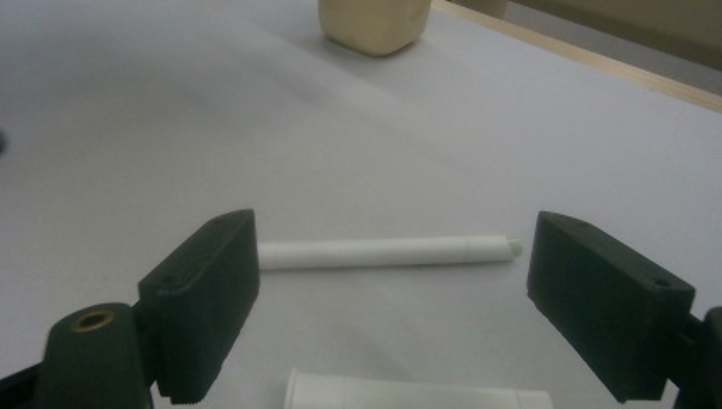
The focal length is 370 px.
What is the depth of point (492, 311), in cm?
16.9
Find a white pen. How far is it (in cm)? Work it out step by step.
Location: (383, 251)
Opposite edges: (388, 238), (389, 265)
Size in pixels = √((389 − 388)² + (265 − 238)²) = 27 px
Real size ≈ 1.3 cm
Distance from the camera = focal length × real size / size in pixels = 370 × 1.3 / 27 = 17.8 cm
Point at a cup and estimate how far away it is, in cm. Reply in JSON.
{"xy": [372, 21], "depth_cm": 30.4}
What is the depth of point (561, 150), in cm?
25.6
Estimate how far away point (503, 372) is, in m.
0.150
